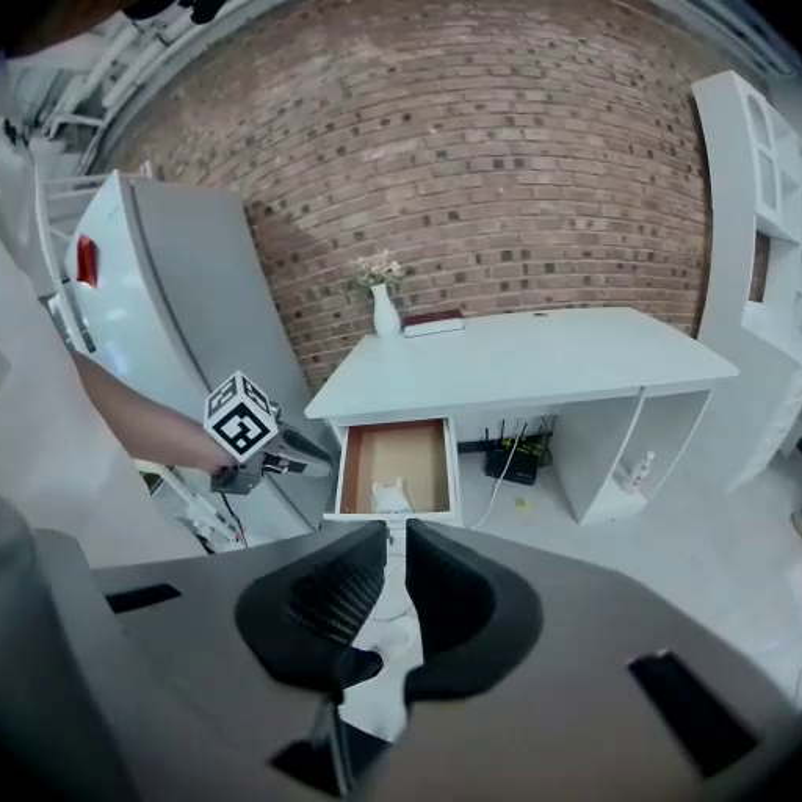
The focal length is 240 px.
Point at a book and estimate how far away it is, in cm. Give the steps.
Location: (450, 318)
Edge pixels: (402, 327), (463, 318)
Span in the image = √((463 − 402)² + (327 − 318)²) = 62 px
Physical span ≈ 23.5 cm
Distance from the camera = focal length × physical span / span in the image = 240 × 23.5 / 62 = 91.0 cm
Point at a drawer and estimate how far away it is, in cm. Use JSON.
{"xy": [415, 451], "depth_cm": 73.6}
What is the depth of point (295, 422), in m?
1.111
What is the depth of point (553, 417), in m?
1.097
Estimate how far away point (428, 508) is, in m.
0.626
